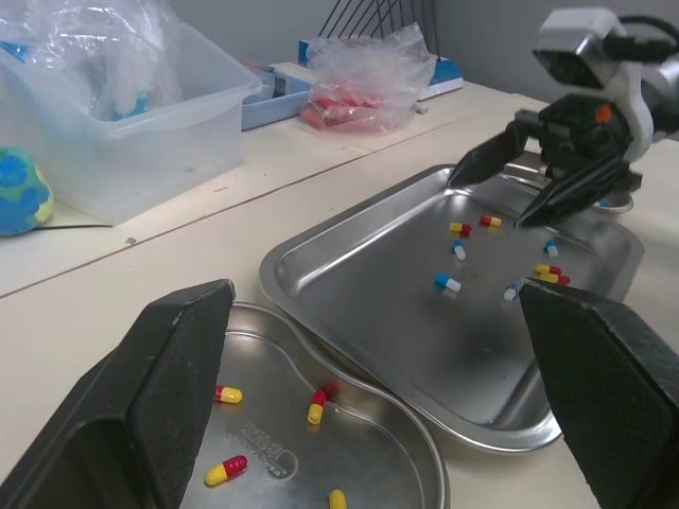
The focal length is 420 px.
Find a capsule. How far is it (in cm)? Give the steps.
Location: (231, 467)
Opposite edges: (205, 481), (246, 460)
Apparent size = sqrt((246 - 205)^2 + (481 - 460)^2) = 46 px
Actual size ≈ 2.0 cm
Depth = focal length * actual size / apparent size = 420 * 2.0 / 46 = 18.3 cm
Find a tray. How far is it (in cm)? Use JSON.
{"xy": [352, 278], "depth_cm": 31.9}
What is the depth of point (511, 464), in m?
0.200
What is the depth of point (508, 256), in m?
0.361
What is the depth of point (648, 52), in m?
0.236
